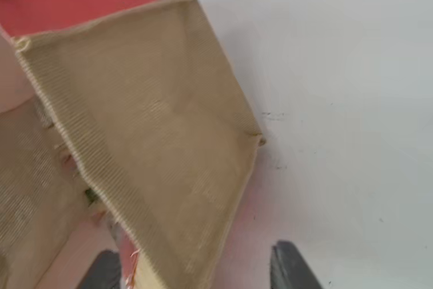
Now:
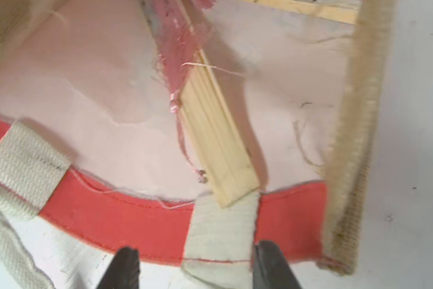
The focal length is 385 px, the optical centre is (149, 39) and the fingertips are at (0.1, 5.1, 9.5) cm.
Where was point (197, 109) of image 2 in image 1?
[143, 283]
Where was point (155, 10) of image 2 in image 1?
[117, 228]
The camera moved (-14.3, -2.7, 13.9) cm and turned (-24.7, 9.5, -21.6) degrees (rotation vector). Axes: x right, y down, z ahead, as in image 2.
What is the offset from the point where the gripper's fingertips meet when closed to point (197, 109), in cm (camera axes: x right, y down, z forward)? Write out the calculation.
Match in image 1: (143, 283)
Lens distortion: small
Corrected for the turn = (143, 283) rotated by (24.7, -9.5, 21.6) degrees = (34, 70)
Parallax in x = 34 - 197 = -163 px
Pixels from centre = 34 - 149 = -115 px
Depth = (focal length × move right - pixels from centre × move ahead) / parallax = (385 × (-14.3) - (-115) × 13.9) / (-163) = (-5505.5 - (-1598.5)) / (-163) = -3907 / (-163) = 24.0 cm
Right of the camera ≈ 3.0 cm
Down from the camera ≈ 4.0 cm
From the fingertips = (right, down, depth) - fingertips = (3.0, 4.0, 24.0) - (0.1, 5.1, 9.5) = (2.9, -1.1, 14.5) cm
If I closed now, would that point be between the fingertips? no
